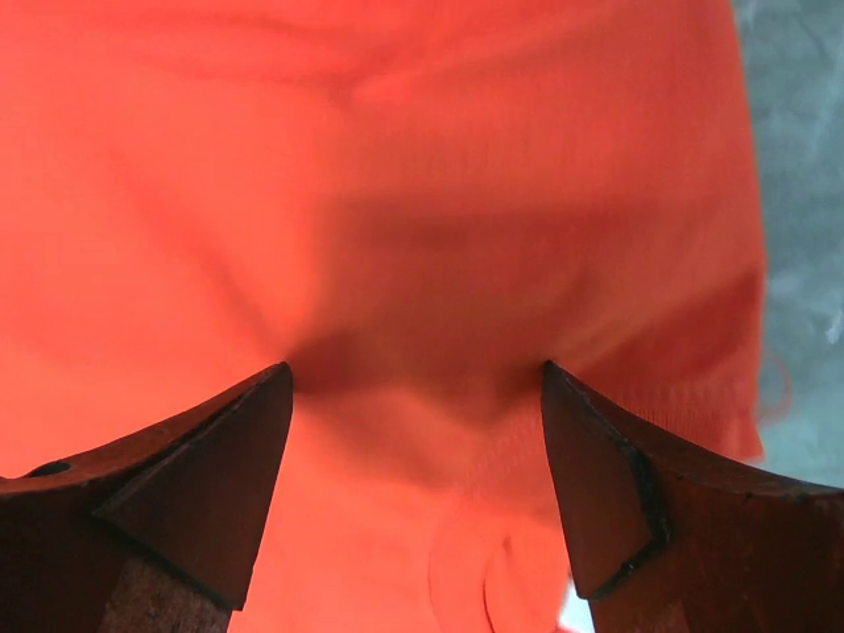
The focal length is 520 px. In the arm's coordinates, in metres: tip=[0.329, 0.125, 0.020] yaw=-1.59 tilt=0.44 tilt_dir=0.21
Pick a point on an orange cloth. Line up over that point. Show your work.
Orange cloth: at (414, 201)
Going straight down, the gripper lands at: (415, 373)
Gap right in the picture ≈ 0.000 m
Gap up in the picture ≈ 0.050 m
Picture right, in the arm's axes = (cos(yaw), sin(yaw)) = (cos(-1.59), sin(-1.59)) = (-0.019, -1.000)
Picture up, in the arm's axes = (-sin(yaw), cos(yaw)) = (1.000, -0.019)
Move = gap right × picture right + gap up × picture up = 0.000 × (-0.019, -1.000) + 0.050 × (1.000, -0.019) = (0.050, -0.001) m
New position = tip + move = (0.329, 0.125) + (0.050, -0.001) = (0.379, 0.124) m
Length of the move = √(0.050² + (-0.001)²) = 0.050 m
Lined up before the move (within 0.02 m)? 0.050 ≥ 0.02, so no
